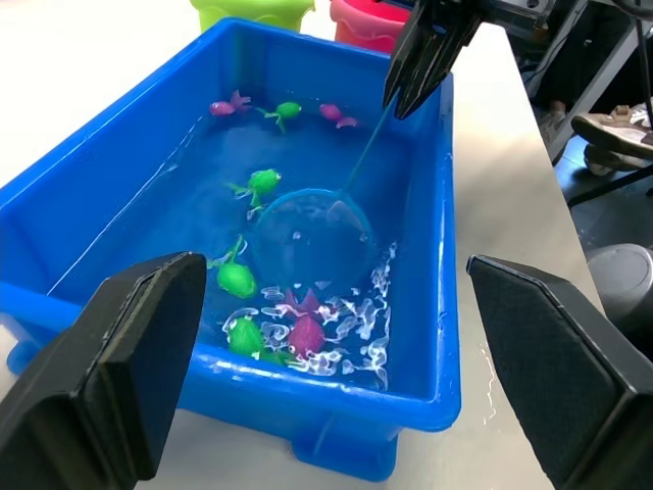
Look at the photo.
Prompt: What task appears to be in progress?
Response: Scooping toys from water.

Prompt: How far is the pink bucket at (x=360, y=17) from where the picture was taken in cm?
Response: 36.1cm.

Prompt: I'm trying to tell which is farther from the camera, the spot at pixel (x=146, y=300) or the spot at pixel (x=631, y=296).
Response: The spot at pixel (x=631, y=296).

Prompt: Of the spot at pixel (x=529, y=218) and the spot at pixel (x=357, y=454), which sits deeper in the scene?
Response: The spot at pixel (x=529, y=218).

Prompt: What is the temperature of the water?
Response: The temperature of the water cannot be determined from a photograph.

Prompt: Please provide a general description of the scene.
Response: A blue plastic tub of water containing green and pink animal-shaped toys rests on a light-coloured table, and a black gripper holds a round blue scoop over it. Parts of a green container and a pink container are visible behind the tub, and dark gripper jaws frame the lower corners of the view. A person's shoes can be seen in the background on the right.

